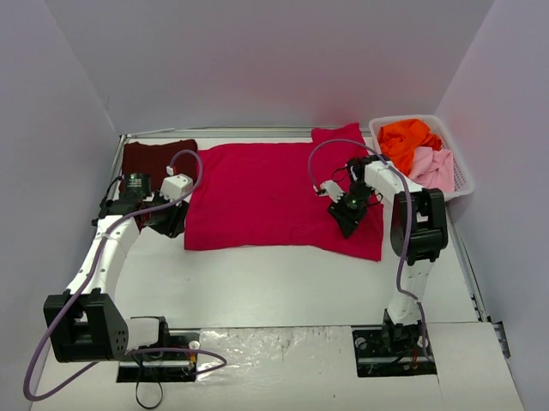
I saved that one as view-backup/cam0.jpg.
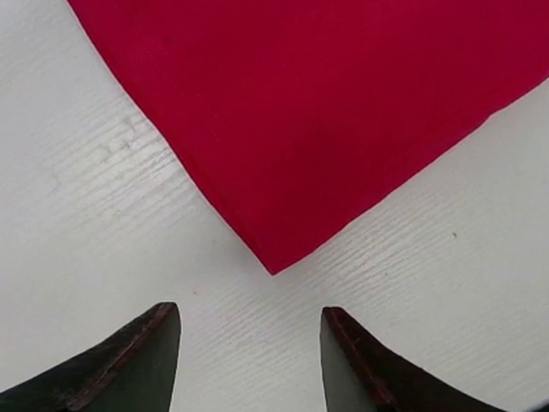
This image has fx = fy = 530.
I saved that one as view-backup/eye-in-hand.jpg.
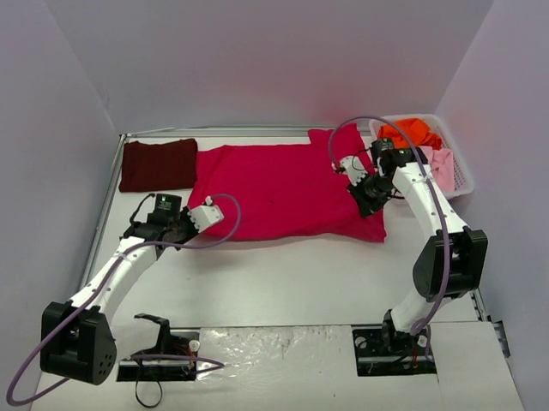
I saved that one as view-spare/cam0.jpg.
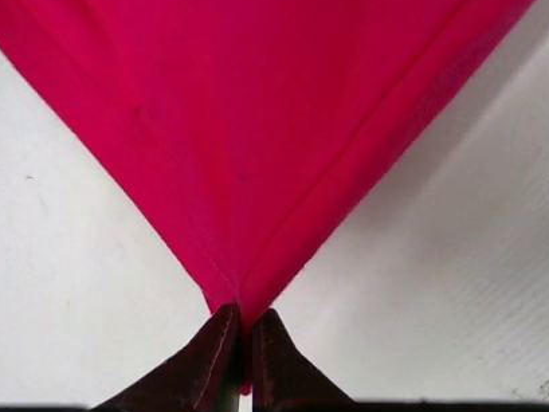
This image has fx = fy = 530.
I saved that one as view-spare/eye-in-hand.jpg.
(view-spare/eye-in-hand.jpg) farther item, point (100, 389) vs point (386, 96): Point (100, 389)
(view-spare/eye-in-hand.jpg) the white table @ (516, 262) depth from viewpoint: 19.5 cm
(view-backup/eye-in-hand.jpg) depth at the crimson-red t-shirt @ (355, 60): 24.8 cm
